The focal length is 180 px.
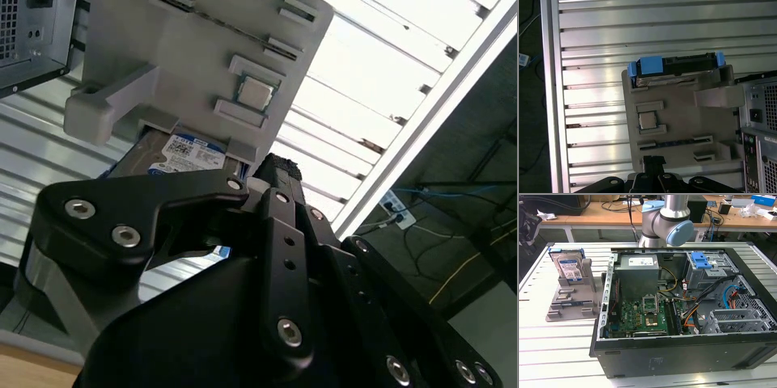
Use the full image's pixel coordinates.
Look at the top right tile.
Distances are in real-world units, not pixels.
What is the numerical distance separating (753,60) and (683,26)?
16.7 centimetres

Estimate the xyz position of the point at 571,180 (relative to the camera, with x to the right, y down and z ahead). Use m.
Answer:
(-0.157, 0.173, 0.365)

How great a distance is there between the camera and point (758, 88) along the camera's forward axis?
0.34m

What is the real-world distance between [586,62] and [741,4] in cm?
35.4

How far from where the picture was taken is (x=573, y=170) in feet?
1.20

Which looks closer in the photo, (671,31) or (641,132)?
(641,132)

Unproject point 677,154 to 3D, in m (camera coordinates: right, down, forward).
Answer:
(0.060, 0.117, 0.370)

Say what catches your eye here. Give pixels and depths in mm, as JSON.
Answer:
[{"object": "small chip", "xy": [648, 121], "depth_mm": 358}, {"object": "disk", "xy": [679, 67], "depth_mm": 225}]

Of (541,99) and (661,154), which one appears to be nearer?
(661,154)

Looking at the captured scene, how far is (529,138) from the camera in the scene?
1.16 metres

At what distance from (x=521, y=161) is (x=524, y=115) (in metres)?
0.31

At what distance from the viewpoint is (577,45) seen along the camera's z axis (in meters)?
0.37

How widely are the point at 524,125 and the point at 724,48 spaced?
1278 mm

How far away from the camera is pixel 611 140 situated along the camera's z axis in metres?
0.37

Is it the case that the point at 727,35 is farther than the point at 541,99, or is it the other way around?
the point at 541,99

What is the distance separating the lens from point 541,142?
1.17m

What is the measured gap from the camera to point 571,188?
0.36m

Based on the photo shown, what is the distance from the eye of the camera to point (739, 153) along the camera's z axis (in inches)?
13.58
